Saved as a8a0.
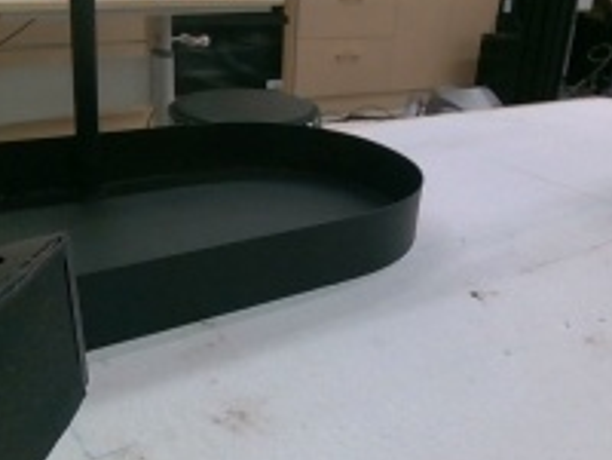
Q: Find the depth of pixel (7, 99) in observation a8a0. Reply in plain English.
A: Relative to the camera, pixel (7, 99) in observation a8a0 sits at a depth of 1.80 meters.
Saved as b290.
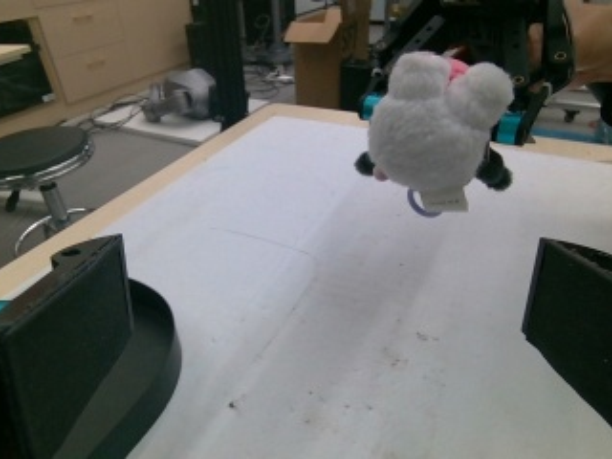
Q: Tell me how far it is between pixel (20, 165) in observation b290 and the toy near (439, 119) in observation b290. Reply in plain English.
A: The distance separating pixel (20, 165) in observation b290 and the toy near (439, 119) in observation b290 is roughly 1.17 meters.
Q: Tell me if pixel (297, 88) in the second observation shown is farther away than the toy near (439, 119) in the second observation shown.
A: Yep.
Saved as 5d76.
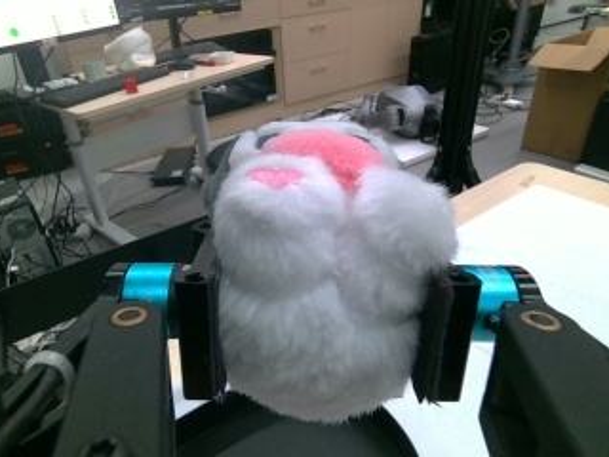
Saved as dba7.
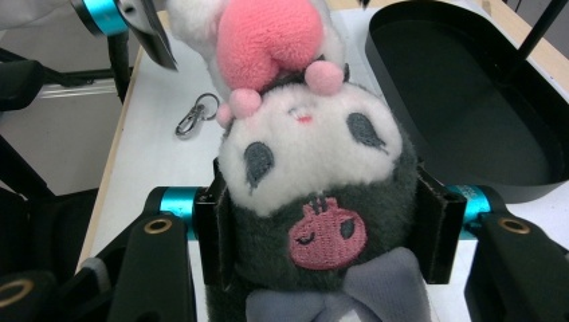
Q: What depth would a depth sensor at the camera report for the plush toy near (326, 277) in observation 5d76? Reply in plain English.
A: The plush toy near (326, 277) in observation 5d76 appears at a camera distance of 0.08 meters.
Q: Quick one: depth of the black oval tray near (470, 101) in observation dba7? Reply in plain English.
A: The black oval tray near (470, 101) in observation dba7 sits 0.33 meters from the camera.
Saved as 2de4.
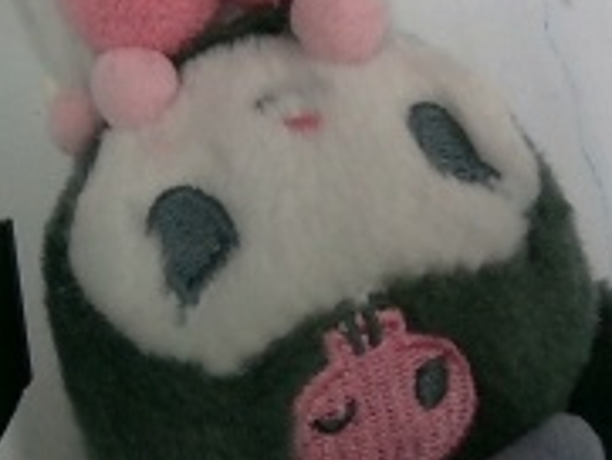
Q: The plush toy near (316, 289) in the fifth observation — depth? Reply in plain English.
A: The plush toy near (316, 289) in the fifth observation is at a depth of 0.07 meters.
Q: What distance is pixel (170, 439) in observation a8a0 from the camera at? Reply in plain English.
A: Measured from the camera, pixel (170, 439) in observation a8a0 is 0.19 meters away.
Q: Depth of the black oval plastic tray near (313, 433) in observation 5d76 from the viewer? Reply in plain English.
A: In camera coordinates, the black oval plastic tray near (313, 433) in observation 5d76 has a depth of 0.31 meters.
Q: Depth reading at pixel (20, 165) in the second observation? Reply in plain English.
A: Pixel (20, 165) in the second observation appears at a camera distance of 1.02 meters.
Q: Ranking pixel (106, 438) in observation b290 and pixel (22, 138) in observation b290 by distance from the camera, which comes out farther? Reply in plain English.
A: Between pixel (106, 438) in observation b290 and pixel (22, 138) in observation b290, the greater distance from the camera belongs to pixel (22, 138) in observation b290.
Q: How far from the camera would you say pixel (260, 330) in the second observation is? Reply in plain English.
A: The distance from the camera to pixel (260, 330) in the second observation is 0.32 meters.
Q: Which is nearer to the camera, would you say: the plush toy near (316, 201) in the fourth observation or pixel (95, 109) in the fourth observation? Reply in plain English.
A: Of pixel (95, 109) in the fourth observation and the plush toy near (316, 201) in the fourth observation, the one nearer the lens is the plush toy near (316, 201) in the fourth observation.
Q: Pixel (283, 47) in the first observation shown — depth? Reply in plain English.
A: Measured from the camera, pixel (283, 47) in the first observation shown is 3.05 meters away.
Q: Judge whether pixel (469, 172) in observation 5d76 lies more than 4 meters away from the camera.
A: Nope.
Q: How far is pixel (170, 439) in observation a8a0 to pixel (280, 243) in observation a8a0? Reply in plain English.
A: The distance from pixel (170, 439) in observation a8a0 to pixel (280, 243) in observation a8a0 is 0.09 meters.
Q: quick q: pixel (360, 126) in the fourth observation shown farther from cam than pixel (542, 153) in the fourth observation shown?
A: Nope.
